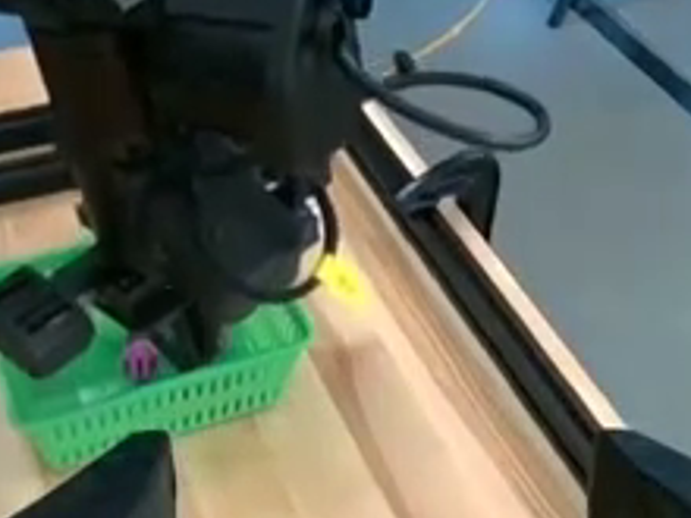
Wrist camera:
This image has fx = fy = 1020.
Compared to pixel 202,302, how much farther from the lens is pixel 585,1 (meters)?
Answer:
With pixel 202,302 set to zero depth, pixel 585,1 sits at 2.21 m.
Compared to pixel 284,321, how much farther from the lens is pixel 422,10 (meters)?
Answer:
With pixel 284,321 set to zero depth, pixel 422,10 sits at 2.05 m.
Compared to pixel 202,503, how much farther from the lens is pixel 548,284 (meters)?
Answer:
With pixel 202,503 set to zero depth, pixel 548,284 sits at 1.39 m.
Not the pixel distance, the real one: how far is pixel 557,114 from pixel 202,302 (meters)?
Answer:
Pixel 202,302 lies at a distance from pixel 557,114 of about 1.93 m.
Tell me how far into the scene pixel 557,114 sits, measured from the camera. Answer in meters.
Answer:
The z-distance from the camera to pixel 557,114 is 2.29 m.
